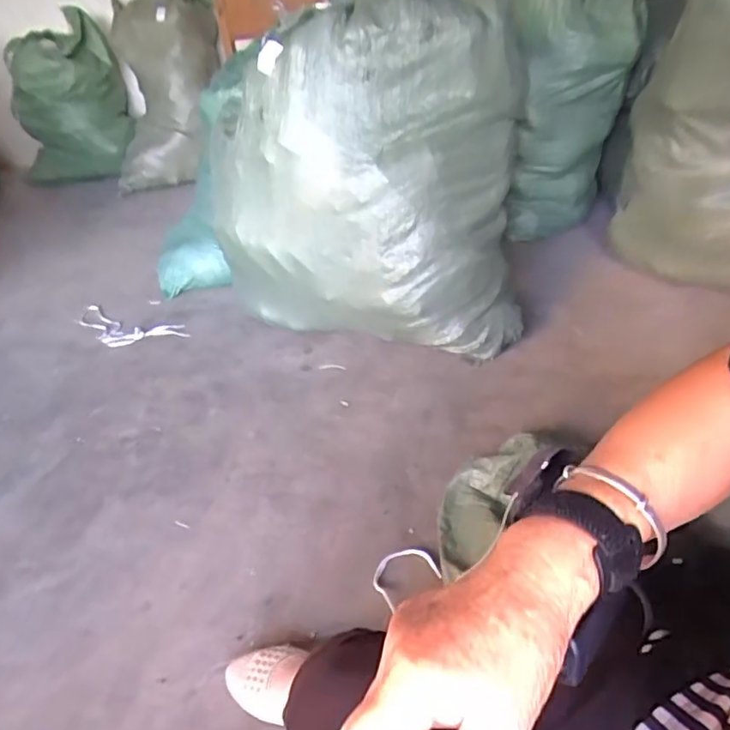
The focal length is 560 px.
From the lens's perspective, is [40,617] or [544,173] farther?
[544,173]

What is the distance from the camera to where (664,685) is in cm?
35.0

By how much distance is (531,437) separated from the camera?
102.8 centimetres

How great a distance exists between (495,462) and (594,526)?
0.739 m

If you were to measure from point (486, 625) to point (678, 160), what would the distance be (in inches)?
64.45

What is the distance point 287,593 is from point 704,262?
135.5 cm

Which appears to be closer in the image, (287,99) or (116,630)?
(116,630)

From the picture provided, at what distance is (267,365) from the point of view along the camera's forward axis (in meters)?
1.452

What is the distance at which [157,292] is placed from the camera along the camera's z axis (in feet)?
6.221

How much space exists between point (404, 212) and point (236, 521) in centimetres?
73.7

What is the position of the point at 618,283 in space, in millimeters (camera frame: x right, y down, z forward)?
(709, -228, 1574)

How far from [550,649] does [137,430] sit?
114.5 cm

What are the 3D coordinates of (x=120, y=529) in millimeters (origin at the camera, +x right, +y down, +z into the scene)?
(-438, 295, 1005)

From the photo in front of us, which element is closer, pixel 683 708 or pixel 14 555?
pixel 683 708

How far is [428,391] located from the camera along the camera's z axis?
4.327ft

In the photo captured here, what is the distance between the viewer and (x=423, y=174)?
1226mm

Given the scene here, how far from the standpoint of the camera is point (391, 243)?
1273 millimetres

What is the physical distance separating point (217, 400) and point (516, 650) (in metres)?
1.193

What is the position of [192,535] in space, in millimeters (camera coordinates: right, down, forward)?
(-306, 303, 997)

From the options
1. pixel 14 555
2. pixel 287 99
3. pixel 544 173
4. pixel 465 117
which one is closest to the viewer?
pixel 14 555

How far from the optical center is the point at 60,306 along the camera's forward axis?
1.931m

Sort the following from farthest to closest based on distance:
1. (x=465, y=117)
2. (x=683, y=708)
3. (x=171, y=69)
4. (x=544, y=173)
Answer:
(x=171, y=69) > (x=544, y=173) > (x=465, y=117) > (x=683, y=708)

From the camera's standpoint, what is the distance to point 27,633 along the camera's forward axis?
33.75 inches
